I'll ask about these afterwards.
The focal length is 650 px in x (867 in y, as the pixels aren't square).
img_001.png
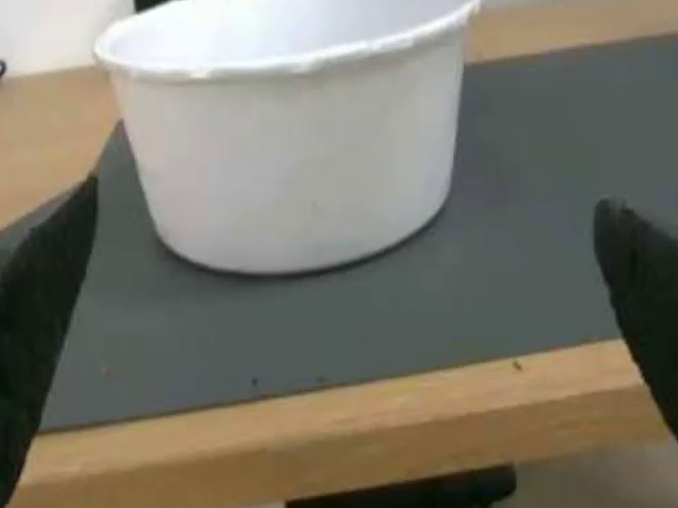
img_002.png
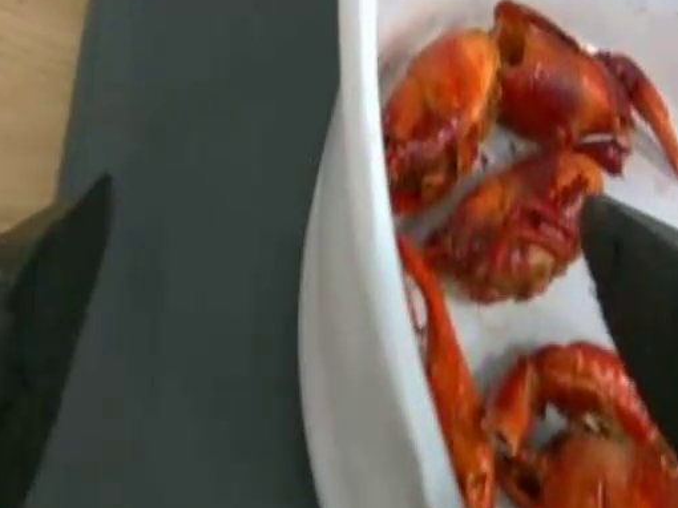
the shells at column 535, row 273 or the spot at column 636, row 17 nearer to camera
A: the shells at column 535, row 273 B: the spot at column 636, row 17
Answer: A
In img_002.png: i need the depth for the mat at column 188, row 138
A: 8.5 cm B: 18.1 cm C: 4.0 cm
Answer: B
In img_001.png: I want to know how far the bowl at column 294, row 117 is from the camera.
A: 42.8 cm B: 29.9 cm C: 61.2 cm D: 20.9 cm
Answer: B
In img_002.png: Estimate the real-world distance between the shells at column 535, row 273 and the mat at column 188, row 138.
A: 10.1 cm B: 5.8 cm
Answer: A
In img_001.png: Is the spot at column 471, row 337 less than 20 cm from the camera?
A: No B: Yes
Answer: A
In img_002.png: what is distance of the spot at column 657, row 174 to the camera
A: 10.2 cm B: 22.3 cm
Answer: B
